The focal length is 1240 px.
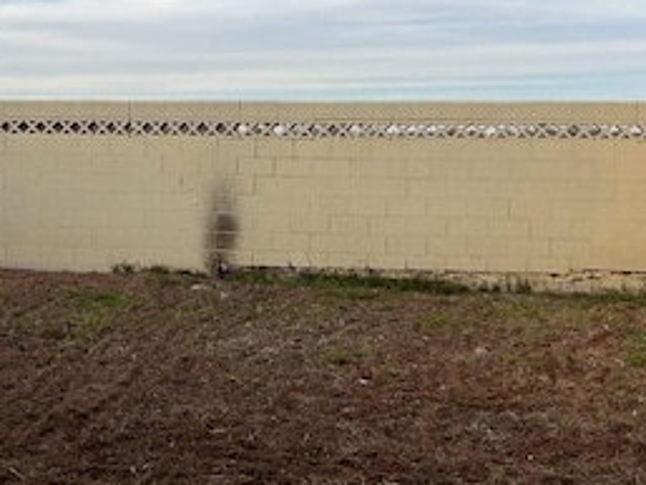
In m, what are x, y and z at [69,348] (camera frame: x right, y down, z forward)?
(-1.93, 0.80, 9.33)

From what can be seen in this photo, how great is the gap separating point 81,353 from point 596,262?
238 inches

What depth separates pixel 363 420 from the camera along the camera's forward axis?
713cm

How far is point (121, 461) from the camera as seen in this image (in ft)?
20.2

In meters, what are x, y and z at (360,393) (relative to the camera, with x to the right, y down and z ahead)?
(0.23, 0.95, 7.89)

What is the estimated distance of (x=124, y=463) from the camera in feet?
20.0

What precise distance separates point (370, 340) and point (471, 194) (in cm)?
378

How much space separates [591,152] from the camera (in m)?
13.0

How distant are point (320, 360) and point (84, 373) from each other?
1716mm

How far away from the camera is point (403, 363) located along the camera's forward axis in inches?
352

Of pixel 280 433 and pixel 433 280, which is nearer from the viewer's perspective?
pixel 280 433

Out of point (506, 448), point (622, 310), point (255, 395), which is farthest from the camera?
point (622, 310)

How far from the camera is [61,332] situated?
10.00 meters

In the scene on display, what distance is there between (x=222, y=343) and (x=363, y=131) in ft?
14.4

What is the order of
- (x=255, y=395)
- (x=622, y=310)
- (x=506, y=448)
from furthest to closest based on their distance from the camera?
(x=622, y=310)
(x=255, y=395)
(x=506, y=448)

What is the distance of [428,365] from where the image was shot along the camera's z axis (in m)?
8.88

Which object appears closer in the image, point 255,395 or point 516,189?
point 255,395

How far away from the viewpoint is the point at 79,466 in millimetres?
6031

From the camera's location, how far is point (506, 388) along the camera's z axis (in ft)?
26.7

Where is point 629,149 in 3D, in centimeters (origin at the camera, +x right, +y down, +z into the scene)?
(310, -95, 1296)

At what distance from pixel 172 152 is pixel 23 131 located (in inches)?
69.9

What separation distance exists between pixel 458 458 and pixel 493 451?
0.88ft

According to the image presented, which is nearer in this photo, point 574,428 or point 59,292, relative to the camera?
point 574,428
